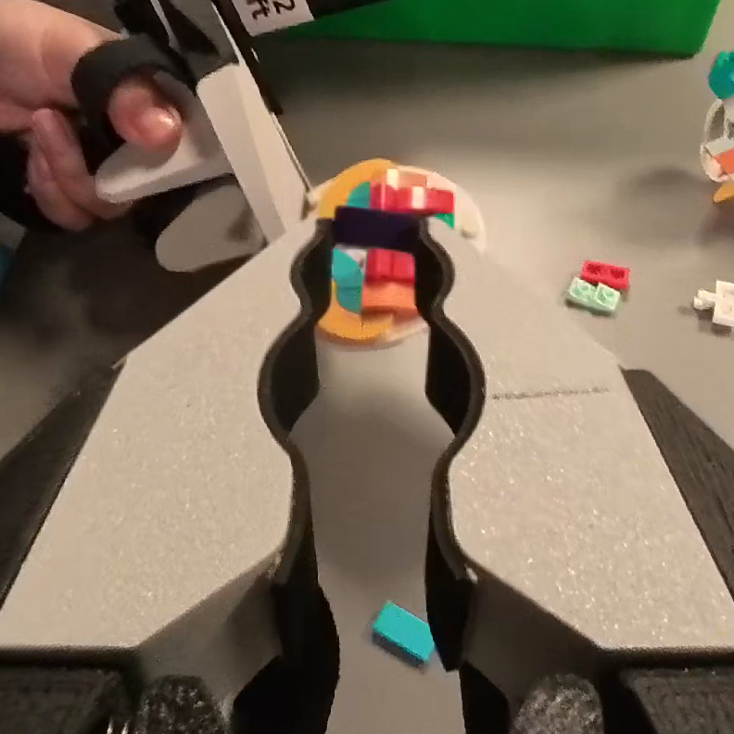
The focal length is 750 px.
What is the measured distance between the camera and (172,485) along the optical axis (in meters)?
0.08

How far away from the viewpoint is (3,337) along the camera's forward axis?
0.28 meters

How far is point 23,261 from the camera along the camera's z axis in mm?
297

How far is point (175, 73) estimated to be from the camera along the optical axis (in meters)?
0.22

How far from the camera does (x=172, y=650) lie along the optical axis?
0.07 m

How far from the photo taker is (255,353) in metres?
0.10

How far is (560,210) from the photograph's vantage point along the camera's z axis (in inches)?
11.24

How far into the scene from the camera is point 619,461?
0.274ft

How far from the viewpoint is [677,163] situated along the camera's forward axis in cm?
29.3

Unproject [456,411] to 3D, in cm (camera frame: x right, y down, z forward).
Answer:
(1.3, 0.5, 10.6)

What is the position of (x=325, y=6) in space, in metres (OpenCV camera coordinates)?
(-0.017, -0.153, 0.300)
